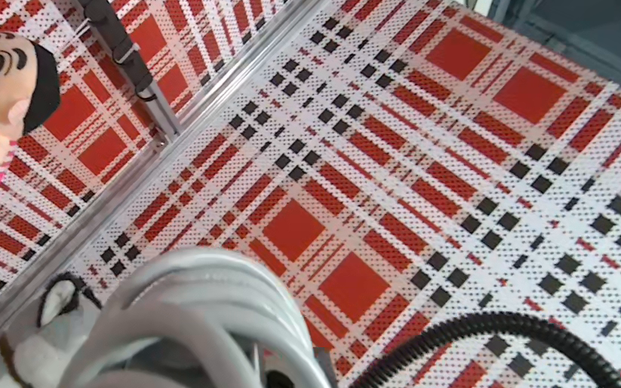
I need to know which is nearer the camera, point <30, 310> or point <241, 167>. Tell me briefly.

Closer: point <30, 310>

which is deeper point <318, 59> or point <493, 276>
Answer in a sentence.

Point <318, 59>, it's more distant.

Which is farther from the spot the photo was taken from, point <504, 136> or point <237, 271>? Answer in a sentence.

I think point <504, 136>.

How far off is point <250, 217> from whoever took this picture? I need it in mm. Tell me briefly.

Roughly 828 millimeters from the viewpoint.

